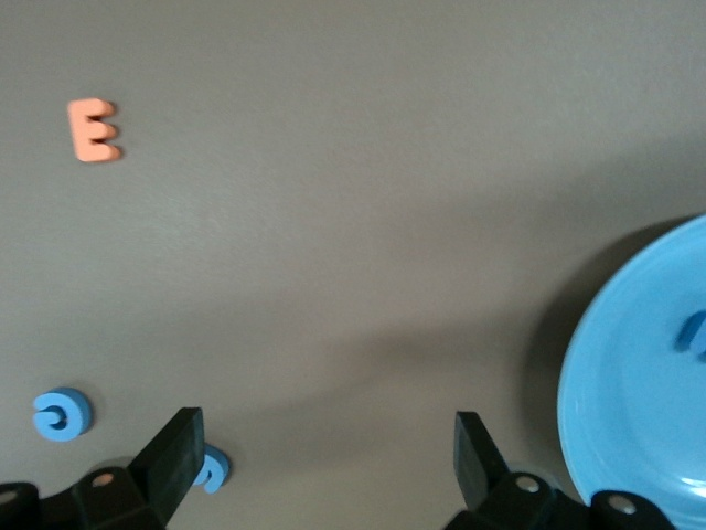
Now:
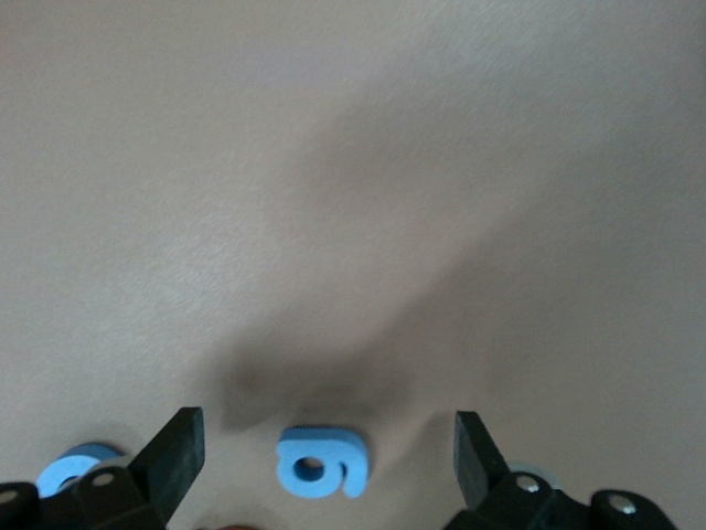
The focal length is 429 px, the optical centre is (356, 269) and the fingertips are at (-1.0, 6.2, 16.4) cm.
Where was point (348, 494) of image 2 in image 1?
[206, 488]
